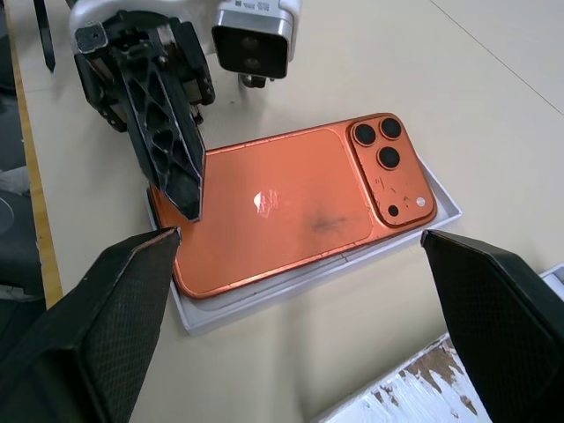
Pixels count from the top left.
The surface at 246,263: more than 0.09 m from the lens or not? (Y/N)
Y

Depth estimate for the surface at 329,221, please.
0.199 m

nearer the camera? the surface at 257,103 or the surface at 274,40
the surface at 274,40

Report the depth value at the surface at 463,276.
0.081 m

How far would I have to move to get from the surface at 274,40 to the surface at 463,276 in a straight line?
0.138 m

